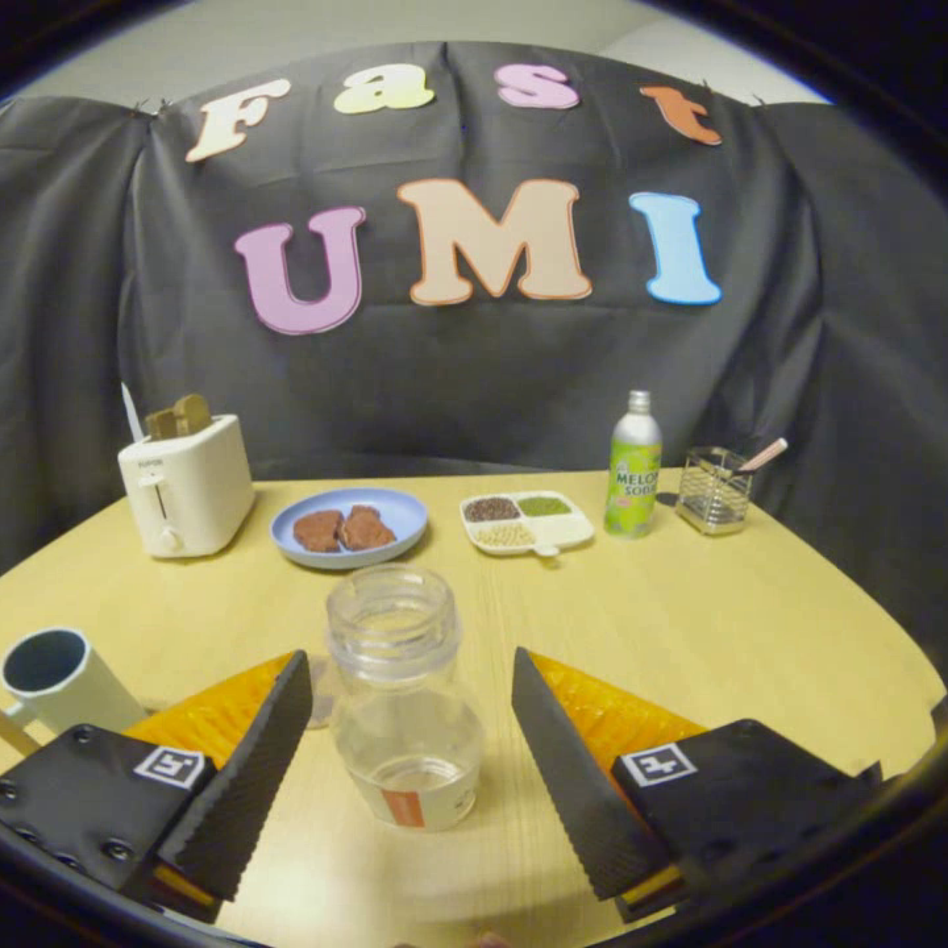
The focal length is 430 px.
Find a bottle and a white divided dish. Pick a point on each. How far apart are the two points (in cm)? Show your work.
Bottle: at (635, 445), depth ≈ 44.1 cm
White divided dish: at (558, 531), depth ≈ 50.6 cm
Offset across the image ≈ 13.5 cm
Depth offset = 50.6 - 44.1 = 6.5 cm
Total distance = √(offset across the image² + depth offset²) = √(13.5² + 6.5²) = 15.0 cm
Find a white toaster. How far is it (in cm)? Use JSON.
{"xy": [184, 472], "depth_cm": 47.5}
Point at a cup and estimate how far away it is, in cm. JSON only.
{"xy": [711, 504], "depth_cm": 46.9}
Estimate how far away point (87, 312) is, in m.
0.763
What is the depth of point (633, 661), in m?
0.298
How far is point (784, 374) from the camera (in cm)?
66.7
